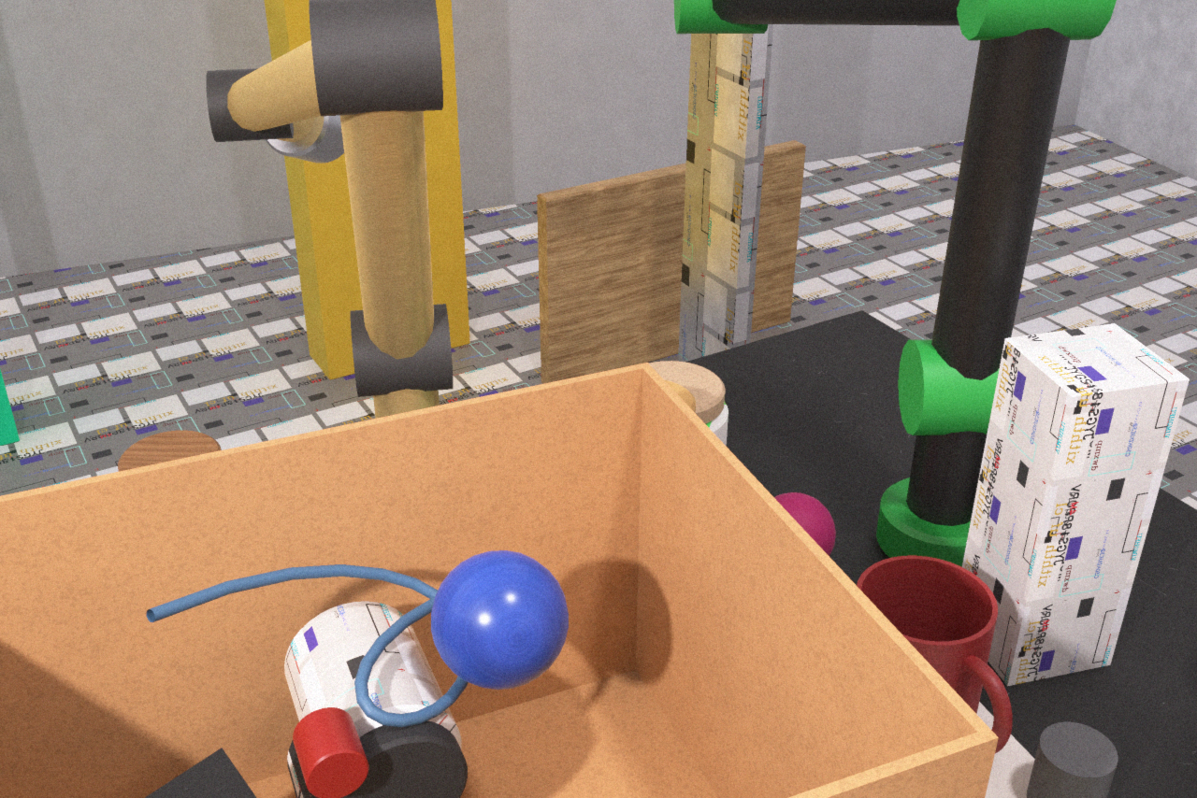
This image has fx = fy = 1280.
Checking: how far is the cylinder at (330, 753) from the box at (1069, 493) (meters)? No need to be exact. Approx. 0.43 metres.
Distance of the box at (1069, 493) from the lens (meters)? No need to be exact. Approx. 0.72 metres.
Tell me the distance from the camera to the spot at pixel (1106, 764). (in meters) No need to be exact. Approx. 0.68 metres.
